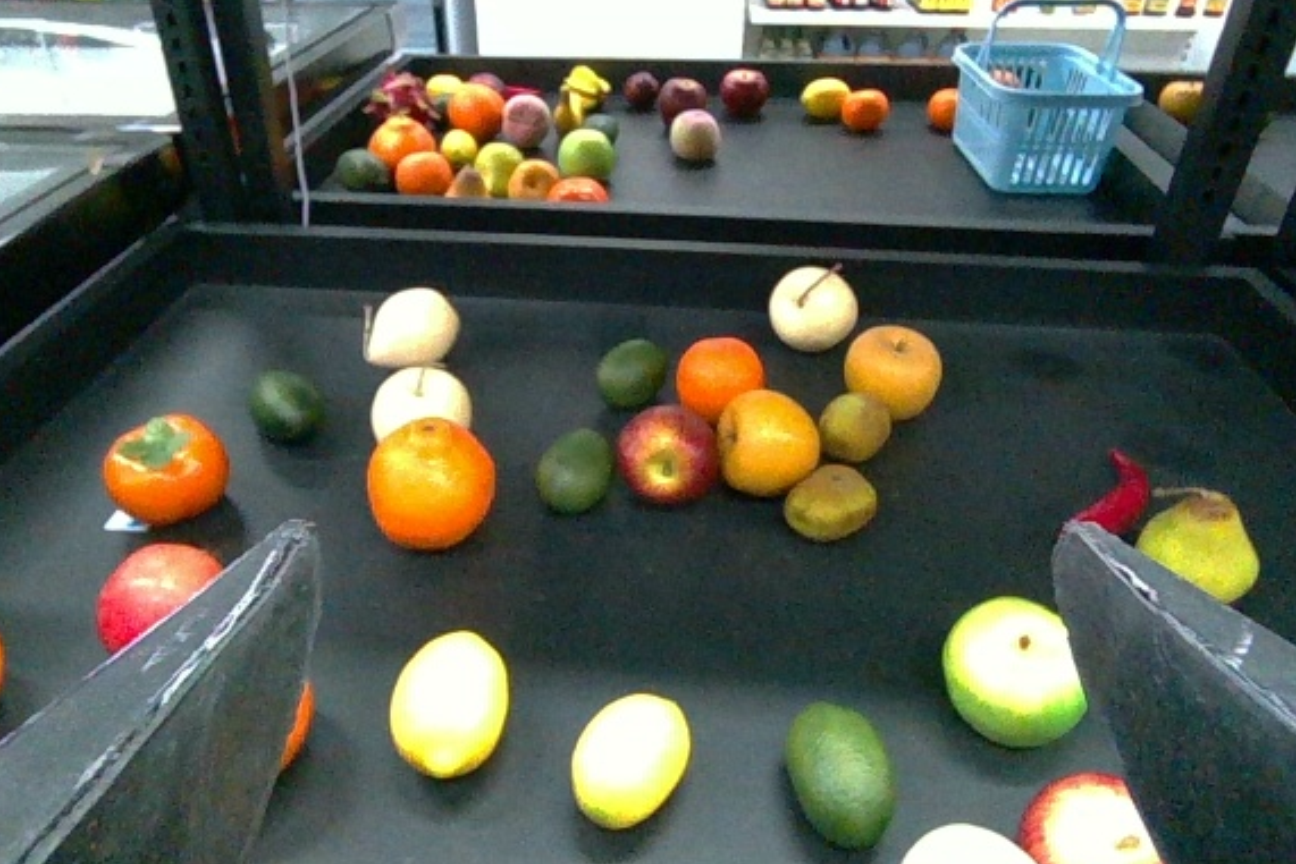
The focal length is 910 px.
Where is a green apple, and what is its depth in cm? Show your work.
Location: (1011, 670)
Edge pixels: (989, 599), (1030, 747)
Apparent size = √((1030 - 989)² + (747 - 599)²) = 154 px
Actual size ≈ 8.7 cm
Depth = focal length × actual size / apparent size = 910 × 8.7 / 154 = 51.4 cm
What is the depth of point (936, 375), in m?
0.813
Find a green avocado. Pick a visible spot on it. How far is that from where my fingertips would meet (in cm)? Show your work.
Where the fingertips would meet: pixel (676, 556), depth ≈ 10.0 cm
Green avocado: pixel (840, 772), depth ≈ 48.6 cm
Forward = object depth - fingertip depth = 48.6 - 10.0 = 38.6 cm
Right of the fingertips ≈ 11.9 cm
Down from the fingertips ≈ 20.4 cm
Distance = √(forward² + right² + down²) = √(38.6² + 11.9² + 20.4²) = 45.3 cm
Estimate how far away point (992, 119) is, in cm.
127.8
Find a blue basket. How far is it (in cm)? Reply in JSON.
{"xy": [1040, 112], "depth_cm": 123.0}
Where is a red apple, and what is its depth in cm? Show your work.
Location: (666, 452)
Edge pixels: (668, 404), (668, 504)
Apparent size = 504 - 404 = 100 px
Actual size ≈ 7.9 cm
Depth = focal length × actual size / apparent size = 910 × 7.9 / 100 = 71.9 cm
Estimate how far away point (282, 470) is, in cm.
77.3
